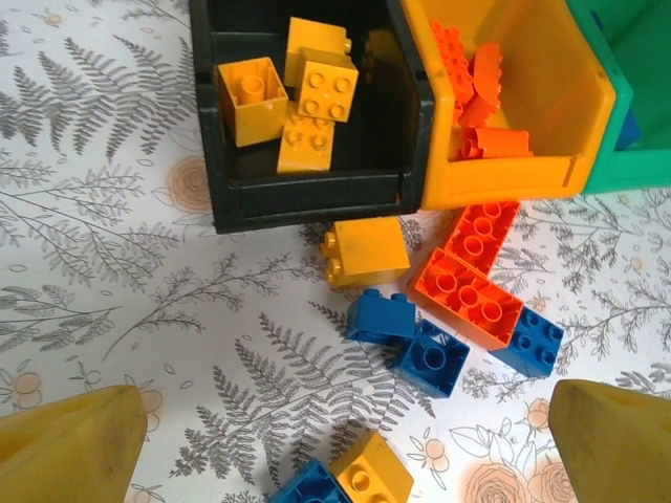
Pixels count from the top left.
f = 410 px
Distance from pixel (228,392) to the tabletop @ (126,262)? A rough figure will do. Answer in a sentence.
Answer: The segment joining the tabletop @ (126,262) and pixel (228,392) has a length of 0.09 m.
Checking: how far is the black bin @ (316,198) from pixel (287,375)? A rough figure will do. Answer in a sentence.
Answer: Taking depth into account, the black bin @ (316,198) and pixel (287,375) are 0.10 m apart.
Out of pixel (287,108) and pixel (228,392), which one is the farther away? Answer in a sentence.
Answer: Between pixel (287,108) and pixel (228,392), the one lying at greater depth is pixel (287,108).
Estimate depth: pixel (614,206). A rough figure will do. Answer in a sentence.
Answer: As far as I can tell, pixel (614,206) is 0.32 m from the camera.
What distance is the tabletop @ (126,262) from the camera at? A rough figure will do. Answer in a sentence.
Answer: The depth of the tabletop @ (126,262) is 0.23 m.
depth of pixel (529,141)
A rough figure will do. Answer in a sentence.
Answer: Pixel (529,141) has a depth from the camera of 0.30 m.
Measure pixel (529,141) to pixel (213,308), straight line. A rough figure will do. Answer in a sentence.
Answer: The real-world distance between pixel (529,141) and pixel (213,308) is approximately 0.25 m.
